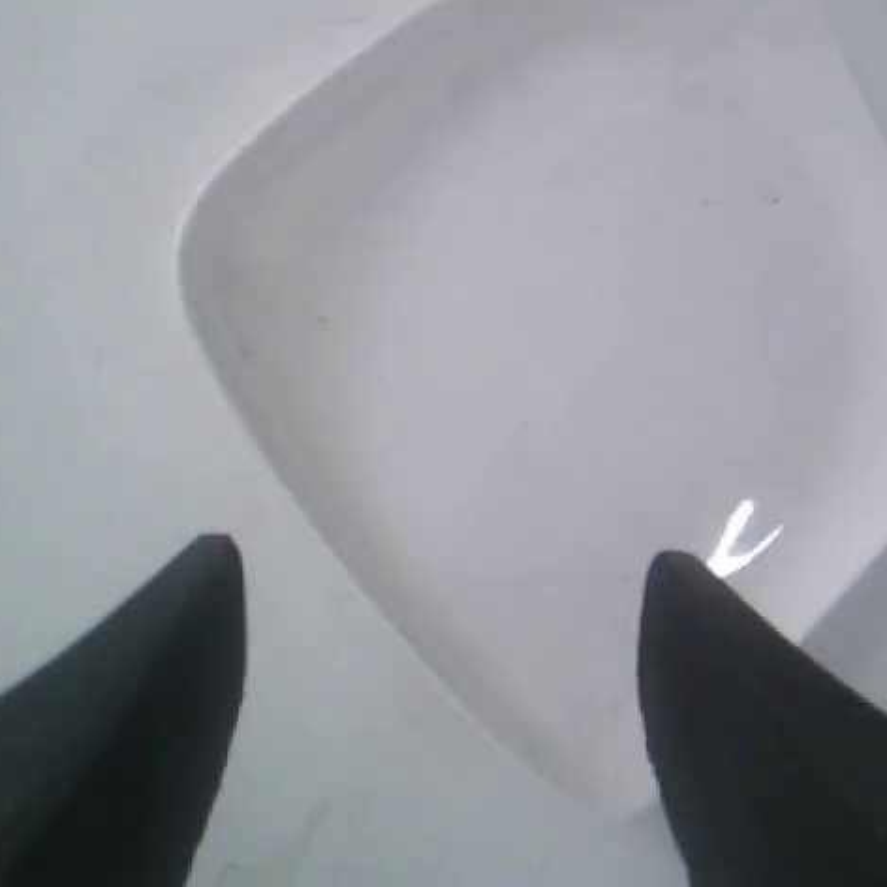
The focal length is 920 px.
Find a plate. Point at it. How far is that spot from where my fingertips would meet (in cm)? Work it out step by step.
Where the fingertips would meet: at (461, 645), depth ≈ 12.0 cm
Plate: at (619, 322), depth ≈ 29.8 cm
Ahead = object depth − fingertip depth = 29.8 − 12.0 = 17.8 cm
Right of the fingertips ≈ 5.0 cm
Down from the fingertips ≈ -5.7 cm
Total distance = √(ahead² + right² + down²) = √(17.8² + 5.0² + (-5.7)²) = 19.3 cm
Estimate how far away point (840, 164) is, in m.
0.335
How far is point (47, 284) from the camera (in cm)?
23.2
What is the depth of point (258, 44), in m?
0.255
